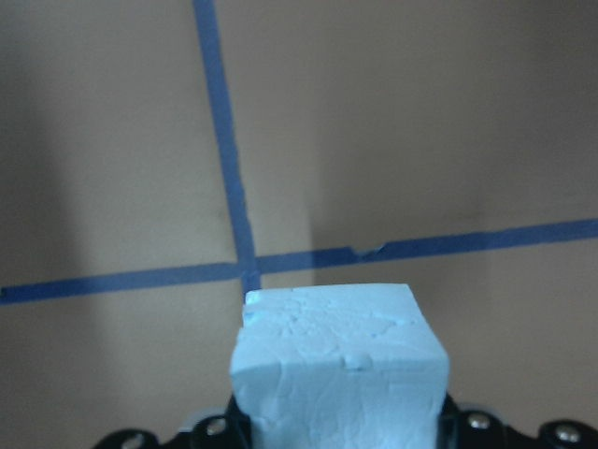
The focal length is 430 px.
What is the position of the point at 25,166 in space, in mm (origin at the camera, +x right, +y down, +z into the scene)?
(-141, -30, 223)

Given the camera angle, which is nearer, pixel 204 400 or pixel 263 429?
pixel 263 429

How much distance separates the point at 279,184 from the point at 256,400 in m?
0.119

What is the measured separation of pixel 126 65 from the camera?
0.209m

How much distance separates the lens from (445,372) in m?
0.116

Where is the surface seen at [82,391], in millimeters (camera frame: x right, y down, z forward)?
(-124, 95, 247)

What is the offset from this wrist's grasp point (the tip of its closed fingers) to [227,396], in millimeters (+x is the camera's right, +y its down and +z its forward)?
(-52, 37, 81)

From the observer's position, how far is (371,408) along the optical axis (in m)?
0.118

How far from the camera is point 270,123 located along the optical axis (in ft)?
0.689

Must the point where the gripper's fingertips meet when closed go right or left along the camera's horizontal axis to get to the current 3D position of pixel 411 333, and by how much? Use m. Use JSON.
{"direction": "right", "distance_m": 0.021}

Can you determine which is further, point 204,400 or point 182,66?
point 204,400

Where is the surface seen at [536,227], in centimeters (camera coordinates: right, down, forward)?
(11.5, 0.2, 21.1)

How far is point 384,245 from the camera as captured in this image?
218mm

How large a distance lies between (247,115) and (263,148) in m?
0.017

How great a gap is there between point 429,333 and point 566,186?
0.420 ft

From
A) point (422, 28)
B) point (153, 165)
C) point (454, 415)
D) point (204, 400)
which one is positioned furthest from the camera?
point (204, 400)

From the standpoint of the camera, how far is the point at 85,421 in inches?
9.86

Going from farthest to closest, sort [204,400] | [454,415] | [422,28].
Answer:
[204,400] > [422,28] > [454,415]

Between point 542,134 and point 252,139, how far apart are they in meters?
0.136

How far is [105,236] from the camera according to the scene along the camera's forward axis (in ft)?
0.745

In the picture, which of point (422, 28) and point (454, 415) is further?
point (422, 28)

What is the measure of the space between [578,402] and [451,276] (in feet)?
0.323

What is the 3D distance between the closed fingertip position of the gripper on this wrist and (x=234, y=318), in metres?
0.086

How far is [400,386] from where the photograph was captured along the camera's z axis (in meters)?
0.117

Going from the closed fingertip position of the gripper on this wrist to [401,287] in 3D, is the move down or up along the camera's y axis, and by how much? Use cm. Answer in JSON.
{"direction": "up", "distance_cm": 3.4}

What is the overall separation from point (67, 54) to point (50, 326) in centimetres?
14.4

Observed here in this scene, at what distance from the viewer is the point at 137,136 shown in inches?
8.49
